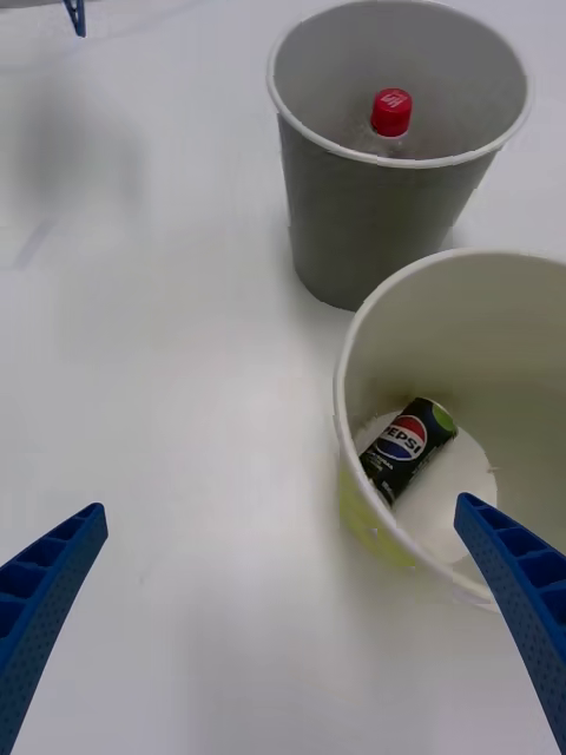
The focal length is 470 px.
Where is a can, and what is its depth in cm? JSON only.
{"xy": [405, 445], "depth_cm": 42.0}
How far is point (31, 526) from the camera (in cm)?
42.4
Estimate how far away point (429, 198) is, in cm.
35.8
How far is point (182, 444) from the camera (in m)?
0.462
